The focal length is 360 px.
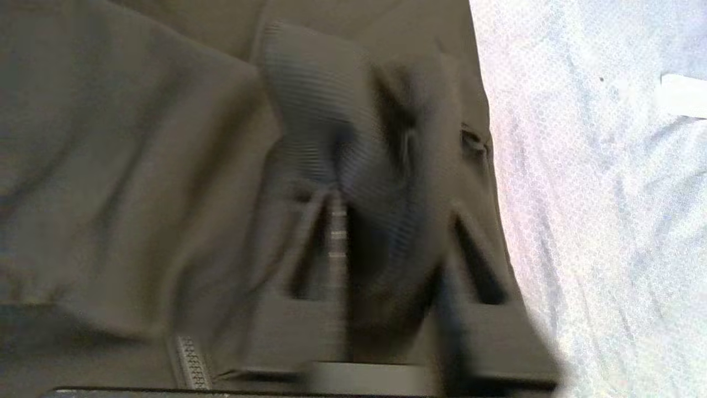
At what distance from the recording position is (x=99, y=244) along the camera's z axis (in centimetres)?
20.6

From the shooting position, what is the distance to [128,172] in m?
0.214

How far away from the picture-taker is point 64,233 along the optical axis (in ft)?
0.671

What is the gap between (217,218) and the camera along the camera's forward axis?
0.217 metres
